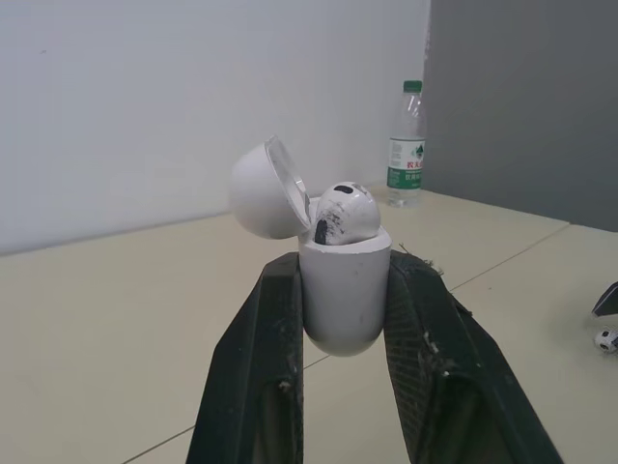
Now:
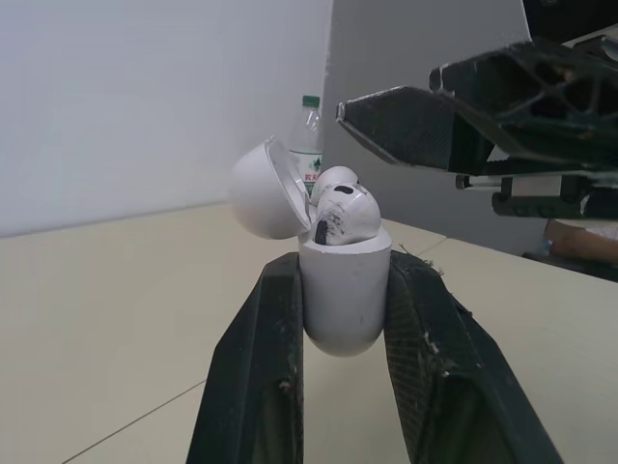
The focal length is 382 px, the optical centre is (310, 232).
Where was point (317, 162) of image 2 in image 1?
[419, 149]
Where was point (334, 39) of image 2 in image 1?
[434, 19]
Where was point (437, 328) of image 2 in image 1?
on the gripper
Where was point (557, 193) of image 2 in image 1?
out of view
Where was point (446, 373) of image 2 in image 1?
on the gripper
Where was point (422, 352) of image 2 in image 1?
on the gripper
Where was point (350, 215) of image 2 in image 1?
moved
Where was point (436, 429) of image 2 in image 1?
on the gripper
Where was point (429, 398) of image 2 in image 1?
on the gripper
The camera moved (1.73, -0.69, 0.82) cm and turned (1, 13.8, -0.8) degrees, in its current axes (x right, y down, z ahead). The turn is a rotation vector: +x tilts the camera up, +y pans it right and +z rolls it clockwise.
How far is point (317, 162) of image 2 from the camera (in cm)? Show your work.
Match in image 1: (419, 149)
Lens distortion: small
Without the rotation = (419, 149) rotated by (-1, -13.8, 0.8) degrees = (325, 160)
Shift in x = 325 − 317 = 8 px, too small to triangulate
Depth ≈ 77.0 cm
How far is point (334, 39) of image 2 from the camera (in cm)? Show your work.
Match in image 1: (434, 19)
Lens distortion: small
Without the rotation = (434, 19) rotated by (-1, -13.8, 0.8) degrees = (340, 38)
Shift in x = 340 − 334 = 6 px, too small to triangulate
Depth ≈ 93.6 cm
